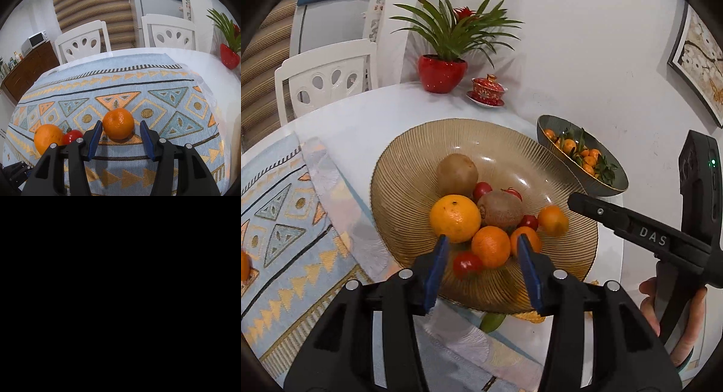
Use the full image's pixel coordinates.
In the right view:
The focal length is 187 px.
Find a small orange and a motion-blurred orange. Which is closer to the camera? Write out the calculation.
Small orange: at (490, 246), depth ~ 18.3 cm
Motion-blurred orange: at (553, 220), depth ~ 21.6 cm
Depths: 18.3 < 21.6
Closer to the camera: small orange
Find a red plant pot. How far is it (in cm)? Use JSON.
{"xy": [441, 74], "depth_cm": 45.2}
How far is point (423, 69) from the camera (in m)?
0.45
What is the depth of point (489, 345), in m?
0.14
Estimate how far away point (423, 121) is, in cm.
38.1
